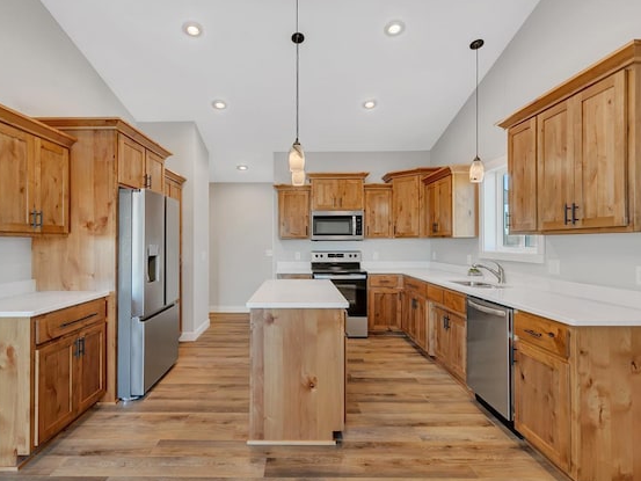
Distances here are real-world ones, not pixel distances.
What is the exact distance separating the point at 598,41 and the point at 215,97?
3.64 meters

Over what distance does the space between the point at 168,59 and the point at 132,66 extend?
1.40 ft

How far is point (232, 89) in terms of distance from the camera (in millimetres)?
3950

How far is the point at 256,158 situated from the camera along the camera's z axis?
5.44 meters

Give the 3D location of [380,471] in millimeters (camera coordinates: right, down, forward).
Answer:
(346, 1348, 1976)

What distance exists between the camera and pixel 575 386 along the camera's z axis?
1.85 meters

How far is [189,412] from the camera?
2574 mm

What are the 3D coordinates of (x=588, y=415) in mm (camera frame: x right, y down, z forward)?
(1391, 914, 1836)

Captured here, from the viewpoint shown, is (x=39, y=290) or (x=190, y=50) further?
(x=190, y=50)

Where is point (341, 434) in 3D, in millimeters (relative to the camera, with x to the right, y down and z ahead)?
(136, 1327, 2302)

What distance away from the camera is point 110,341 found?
2656mm

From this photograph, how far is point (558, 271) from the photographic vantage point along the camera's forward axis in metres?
2.80

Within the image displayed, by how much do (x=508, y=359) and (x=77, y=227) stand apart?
3450 millimetres

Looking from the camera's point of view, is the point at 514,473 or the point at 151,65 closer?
the point at 514,473

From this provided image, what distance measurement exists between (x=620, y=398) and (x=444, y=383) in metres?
1.55

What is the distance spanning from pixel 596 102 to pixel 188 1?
124 inches

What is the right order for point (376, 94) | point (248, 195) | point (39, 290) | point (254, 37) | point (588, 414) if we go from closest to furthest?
point (588, 414) → point (39, 290) → point (254, 37) → point (376, 94) → point (248, 195)

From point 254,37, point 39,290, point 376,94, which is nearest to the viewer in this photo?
point 39,290

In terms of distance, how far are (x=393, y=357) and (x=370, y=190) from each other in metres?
2.44

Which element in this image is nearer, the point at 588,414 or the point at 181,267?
the point at 588,414

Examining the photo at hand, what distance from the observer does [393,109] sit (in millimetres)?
4505

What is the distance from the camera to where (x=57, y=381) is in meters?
2.10

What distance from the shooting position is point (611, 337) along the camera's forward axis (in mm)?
1855
